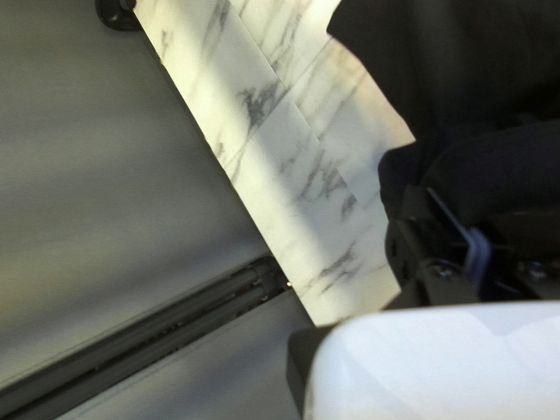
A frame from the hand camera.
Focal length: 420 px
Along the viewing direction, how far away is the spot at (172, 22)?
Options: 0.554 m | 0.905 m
0.554 m
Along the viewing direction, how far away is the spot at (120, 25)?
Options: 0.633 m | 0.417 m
0.633 m
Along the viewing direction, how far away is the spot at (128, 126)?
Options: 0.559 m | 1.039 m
0.559 m
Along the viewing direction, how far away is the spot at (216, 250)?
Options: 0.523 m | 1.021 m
0.523 m
